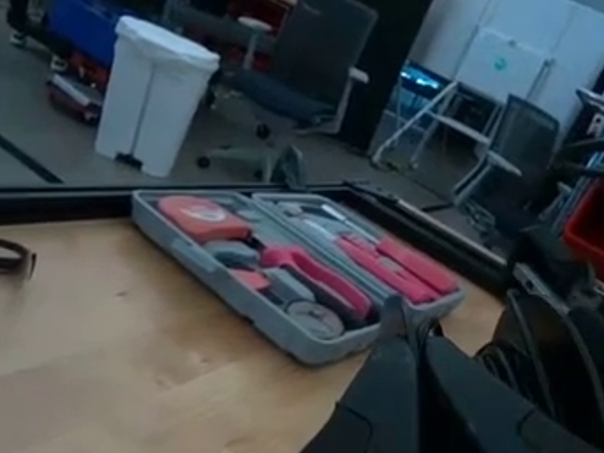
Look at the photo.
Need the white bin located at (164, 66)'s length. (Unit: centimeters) About 58.8 cm.
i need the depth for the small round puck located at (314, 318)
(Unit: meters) About 0.383 m.
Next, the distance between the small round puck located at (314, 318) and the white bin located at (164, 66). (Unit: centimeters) About 239.4 cm.
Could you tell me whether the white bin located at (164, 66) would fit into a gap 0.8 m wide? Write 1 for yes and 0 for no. 1
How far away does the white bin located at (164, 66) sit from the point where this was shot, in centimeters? About 244.0 cm.
